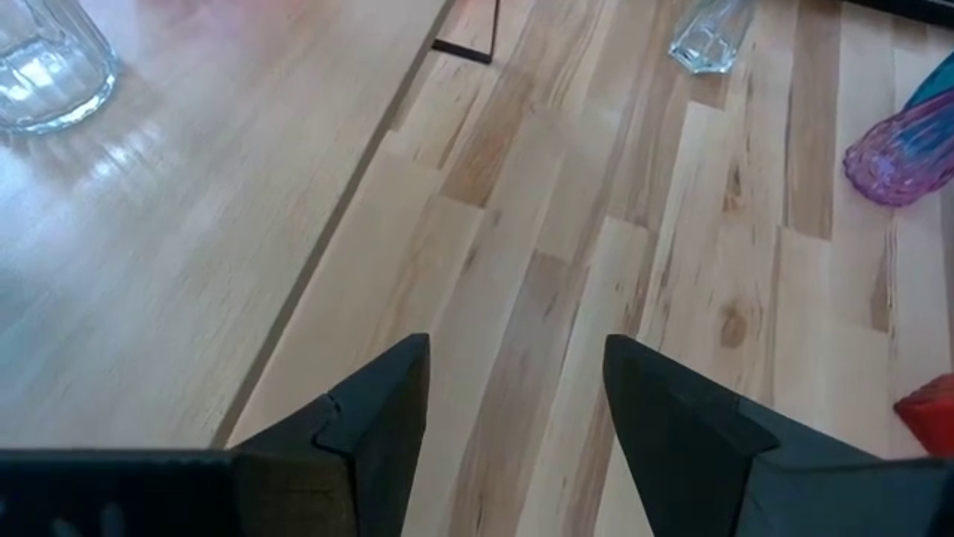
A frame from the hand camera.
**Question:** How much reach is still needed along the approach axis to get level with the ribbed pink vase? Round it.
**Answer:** approximately 29 cm

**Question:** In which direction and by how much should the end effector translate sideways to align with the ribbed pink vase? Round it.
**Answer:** right 32 cm

